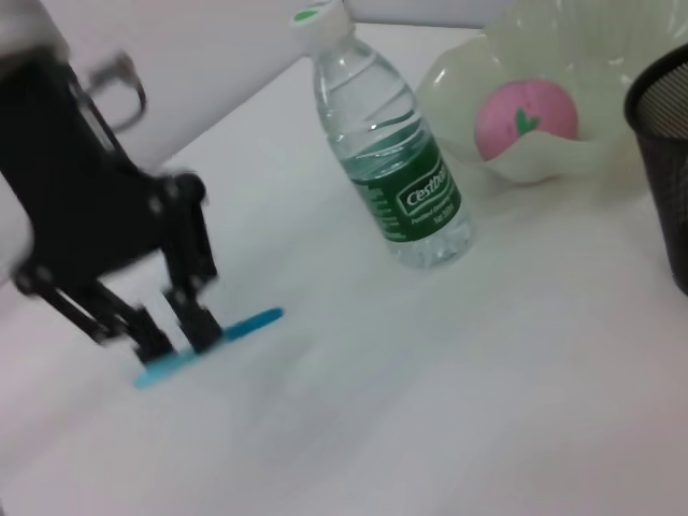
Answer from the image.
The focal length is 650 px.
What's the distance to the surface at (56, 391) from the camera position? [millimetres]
The range from the camera to the surface at (56, 391) is 539 mm.

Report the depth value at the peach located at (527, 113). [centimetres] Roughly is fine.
Measured from the camera, the peach located at (527, 113) is 43 cm away.

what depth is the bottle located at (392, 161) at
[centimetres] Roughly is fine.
The z-distance from the camera to the bottle located at (392, 161) is 37 cm.

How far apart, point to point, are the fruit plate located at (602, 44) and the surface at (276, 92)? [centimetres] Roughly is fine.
distance from the fruit plate located at (602, 44) to the surface at (276, 92) is roughly 42 cm

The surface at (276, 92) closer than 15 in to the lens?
no

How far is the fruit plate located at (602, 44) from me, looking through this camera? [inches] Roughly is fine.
The depth of the fruit plate located at (602, 44) is 20 in.

